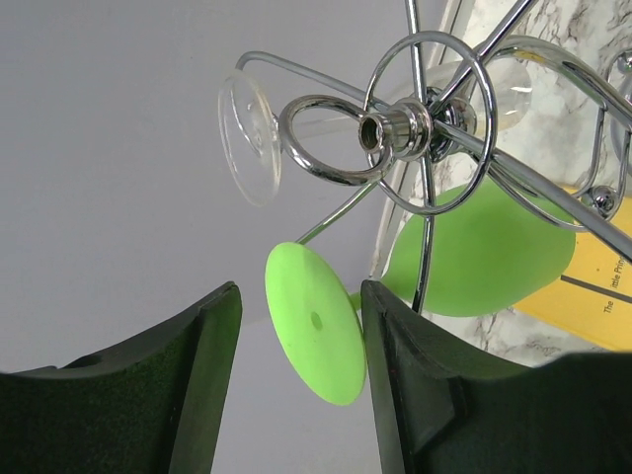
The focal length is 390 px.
For the fingers to line up with the yellow book, the hand should shift 274 mm to the right.
Along the gripper's pointing direction, the yellow book lies ahead of the fingertips by 113 mm.
